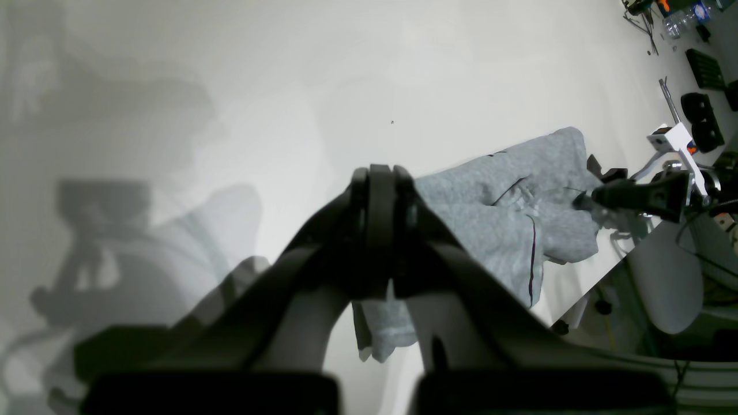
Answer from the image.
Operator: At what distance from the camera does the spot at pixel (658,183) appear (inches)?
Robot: 16.2in or so.
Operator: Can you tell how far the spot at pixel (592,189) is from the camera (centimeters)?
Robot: About 47.5cm.
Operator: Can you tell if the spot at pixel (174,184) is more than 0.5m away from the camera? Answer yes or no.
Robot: no
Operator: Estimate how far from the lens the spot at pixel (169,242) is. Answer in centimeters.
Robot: The camera is 21.8cm from the spot at pixel (169,242).
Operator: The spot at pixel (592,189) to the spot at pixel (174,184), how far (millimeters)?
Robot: roughly 538mm
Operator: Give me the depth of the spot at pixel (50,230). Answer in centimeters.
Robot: It's 18.9cm away.
